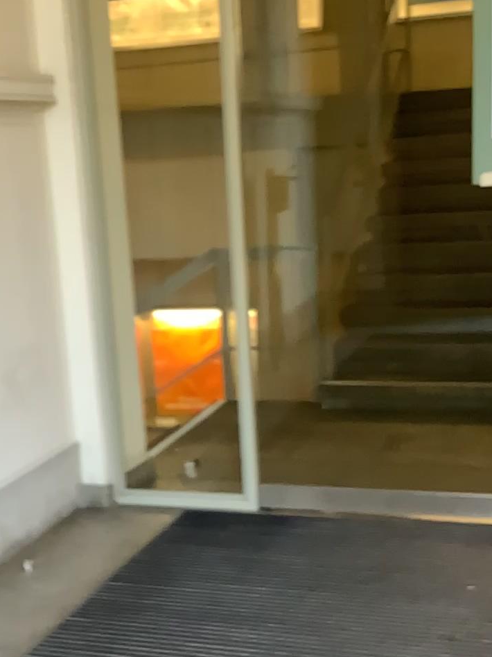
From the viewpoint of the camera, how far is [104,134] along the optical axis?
4745 millimetres

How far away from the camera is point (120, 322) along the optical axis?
4.94m

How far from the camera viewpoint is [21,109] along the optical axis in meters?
4.47

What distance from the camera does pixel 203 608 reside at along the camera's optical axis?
12.1ft

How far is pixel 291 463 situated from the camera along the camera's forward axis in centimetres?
491

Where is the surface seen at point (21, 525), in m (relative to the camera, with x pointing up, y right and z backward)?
(-0.79, -0.90, -4.41)

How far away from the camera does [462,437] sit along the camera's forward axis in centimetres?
475

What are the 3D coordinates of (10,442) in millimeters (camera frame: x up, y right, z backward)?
(-452, -939, -4393)

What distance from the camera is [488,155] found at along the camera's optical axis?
7.67 ft

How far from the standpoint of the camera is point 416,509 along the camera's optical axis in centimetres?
452

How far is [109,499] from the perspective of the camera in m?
4.87
